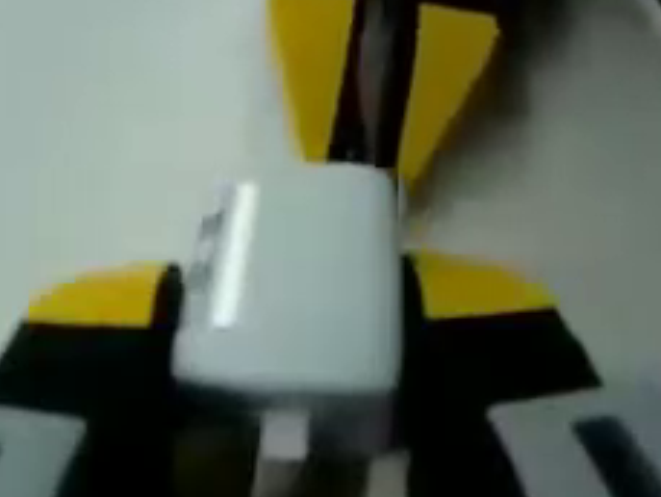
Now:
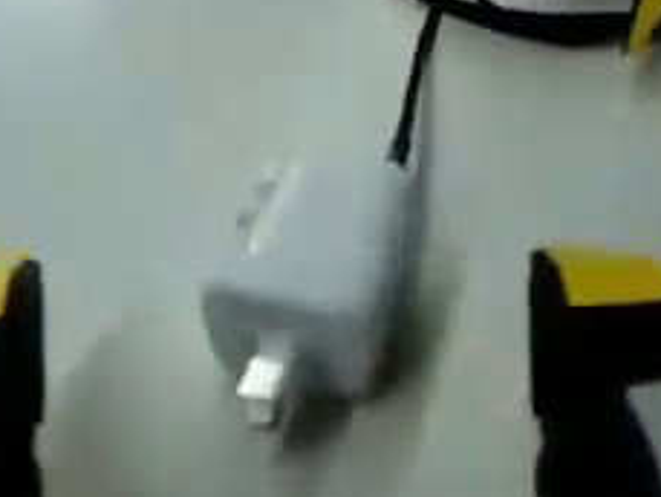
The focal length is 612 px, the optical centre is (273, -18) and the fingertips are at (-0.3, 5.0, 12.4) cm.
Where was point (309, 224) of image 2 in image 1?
[284, 269]
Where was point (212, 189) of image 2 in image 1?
[112, 192]
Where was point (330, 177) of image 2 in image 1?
[291, 203]
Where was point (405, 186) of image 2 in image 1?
[386, 190]
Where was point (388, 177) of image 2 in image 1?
[362, 185]
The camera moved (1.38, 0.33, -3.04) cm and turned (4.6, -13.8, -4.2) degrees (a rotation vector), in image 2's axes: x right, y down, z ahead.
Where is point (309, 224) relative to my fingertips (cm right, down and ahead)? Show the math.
Same point in image 1: (284, 269)
Lens distortion: noticeable, but triangulation still works here
Corrected for the turn = (284, 269) rotated by (-4.6, 13.8, 4.2) degrees = (414, 347)
Parallax in y = 347 - 224 = 123 px
Pixels from centre = 347 - (-18) = 365 px
Depth = (focal length · move down - pixels from centre · move ahead) / parallax = (612 · 0.33 - 365 · (-3.04)) / 123 = (201.96 - (-1109.6)) / 123 = 1311.56 / 123 = 10.7 cm
Right of the camera ≈ 0.7 cm
Down from the camera ≈ 4.5 cm
From the fingertips = (right, down, depth) - fingertips = (0.7, 4.5, 10.7) - (-0.3, 5.0, 12.4) = (1.0, -0.5, -1.7) cm
Between the fingers? yes
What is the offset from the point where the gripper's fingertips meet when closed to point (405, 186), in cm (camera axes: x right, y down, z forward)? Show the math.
Same point in image 1: (386, 190)
Lens distortion: noticeable, but triangulation still works here
Corrected for the turn = (386, 190) rotated by (-4.6, 13.8, 4.2) degrees = (536, 280)
Parallax in x = 536 - 405 = 131 px
Pixels from centre = 536 - 273 = 263 px
Depth = (focal length · move right - pixels from centre · move ahead) / parallax = (612 · 1.38 - 263 · (-3.04)) / 131 = (844.56 - (-799.52)) / 131 = 1644.08 / 131 = 12.6 cm
Right of the camera ≈ 2.9 cm
Down from the camera ≈ 4.4 cm
From the fingertips = (right, down, depth) - fingertips = (2.9, 4.4, 12.6) - (-0.3, 5.0, 12.4) = (3.2, -0.6, 0.2) cm
Between the fingers? maybe
